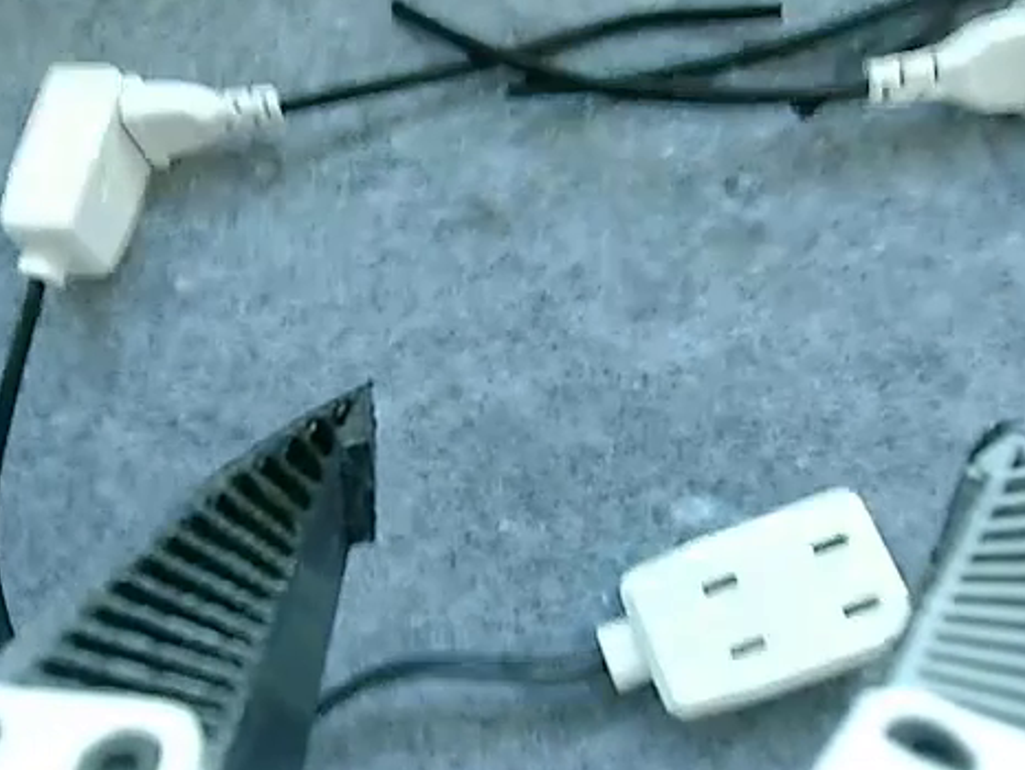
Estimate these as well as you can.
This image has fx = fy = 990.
End to end, the socket block located at 757,597 spans about 5.6 centimetres.
